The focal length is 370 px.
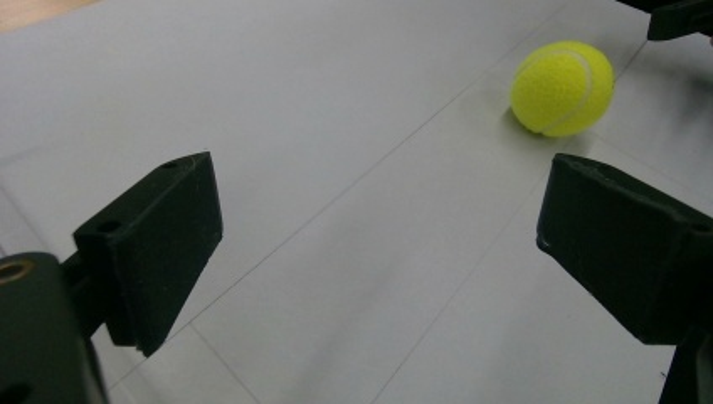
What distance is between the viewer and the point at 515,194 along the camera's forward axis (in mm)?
251

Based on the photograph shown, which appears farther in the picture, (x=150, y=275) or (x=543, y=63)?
(x=543, y=63)

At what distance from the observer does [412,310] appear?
0.646 feet

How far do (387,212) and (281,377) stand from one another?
0.111 meters

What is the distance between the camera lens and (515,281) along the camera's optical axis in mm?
213

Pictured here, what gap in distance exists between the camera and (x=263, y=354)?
0.578ft

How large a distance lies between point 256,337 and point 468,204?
15.3 cm

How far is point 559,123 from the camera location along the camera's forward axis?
25.4 centimetres

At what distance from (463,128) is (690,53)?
31.4 centimetres

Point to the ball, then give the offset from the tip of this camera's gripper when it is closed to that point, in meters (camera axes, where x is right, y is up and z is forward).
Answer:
(562, 90), offset (0.132, 0.070, 0.133)

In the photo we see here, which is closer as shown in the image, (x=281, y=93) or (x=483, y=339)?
(x=483, y=339)

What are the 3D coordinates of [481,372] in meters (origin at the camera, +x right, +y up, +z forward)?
(0.063, -0.086, 0.183)

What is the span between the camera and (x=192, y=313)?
0.183 meters

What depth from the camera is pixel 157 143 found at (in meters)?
0.241

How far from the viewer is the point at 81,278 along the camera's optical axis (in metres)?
0.063

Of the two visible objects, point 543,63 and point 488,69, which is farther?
point 488,69

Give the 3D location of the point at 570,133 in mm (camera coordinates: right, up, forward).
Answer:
(156, 50, 265)

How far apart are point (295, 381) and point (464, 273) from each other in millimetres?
110
